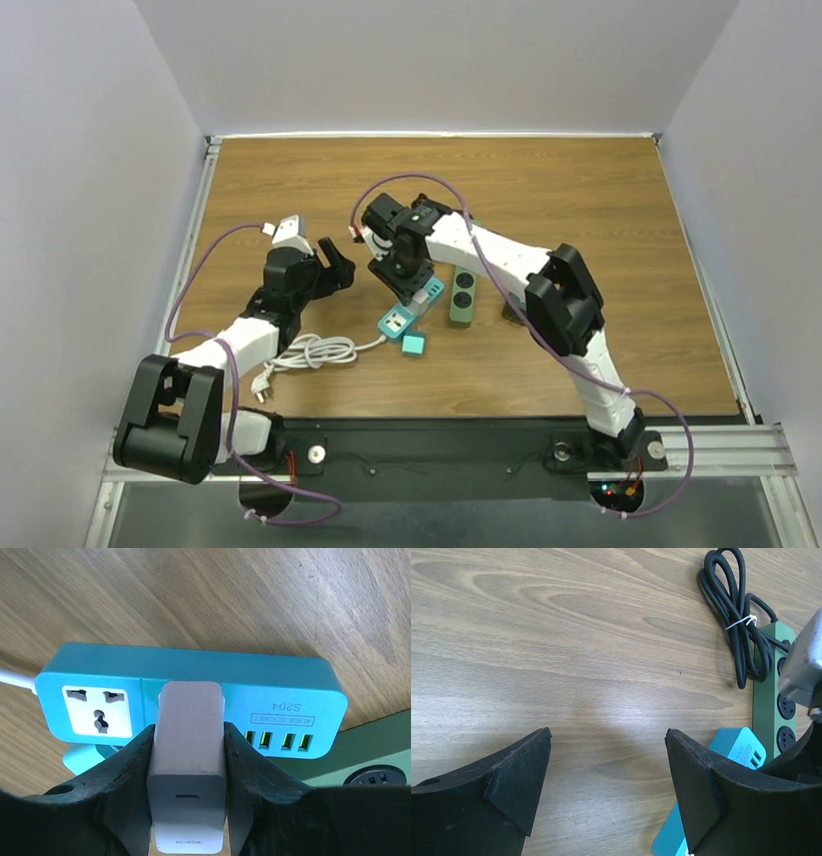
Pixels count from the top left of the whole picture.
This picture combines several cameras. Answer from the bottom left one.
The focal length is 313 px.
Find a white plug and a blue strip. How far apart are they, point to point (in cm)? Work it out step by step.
White plug: pixel (187, 770), depth ≈ 10.6 cm
Blue strip: pixel (279, 683), depth ≈ 15.1 cm
Gap in the image plane ≈ 5.2 cm
Depth gap = 15.1 - 10.6 = 4.5 cm
Total distance = √(gap in the image plane² + depth gap²) = √(5.2² + 4.5²) = 6.9 cm
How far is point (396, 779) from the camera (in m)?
0.183
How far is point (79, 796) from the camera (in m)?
0.069
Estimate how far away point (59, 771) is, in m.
0.245
